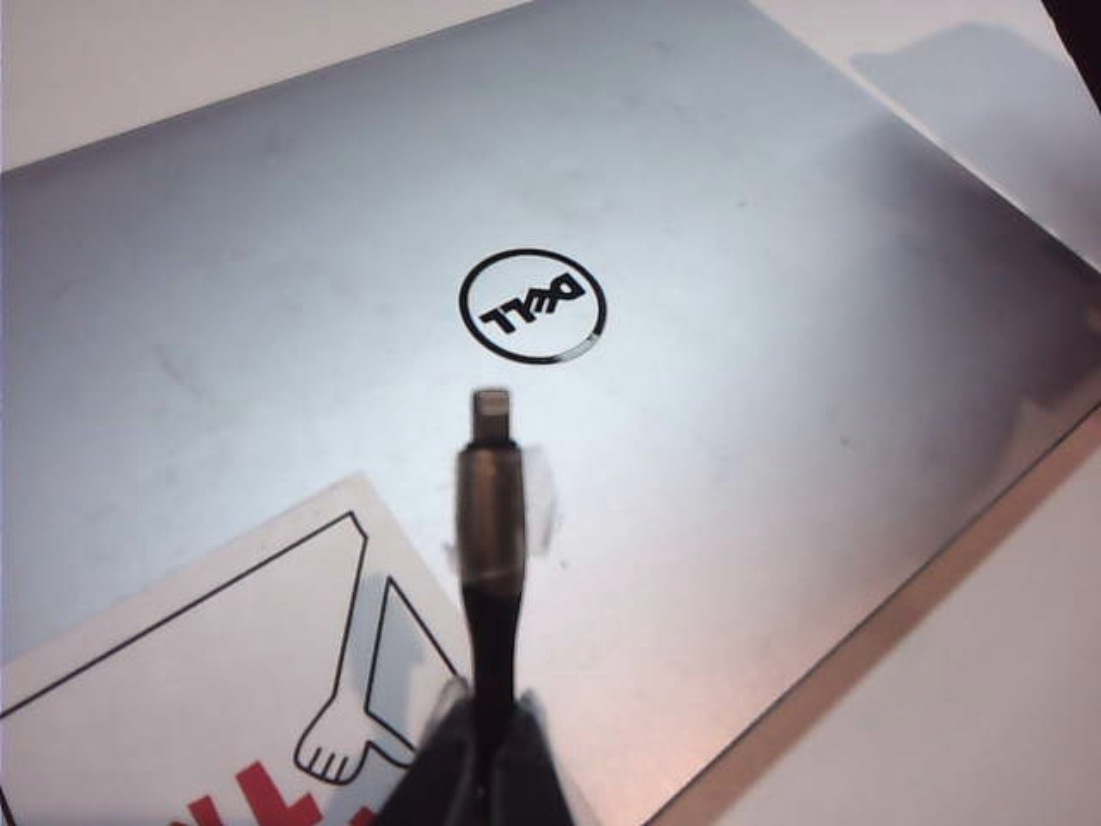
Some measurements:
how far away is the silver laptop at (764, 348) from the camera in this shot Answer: It's roughly 21.5 cm from the lens.
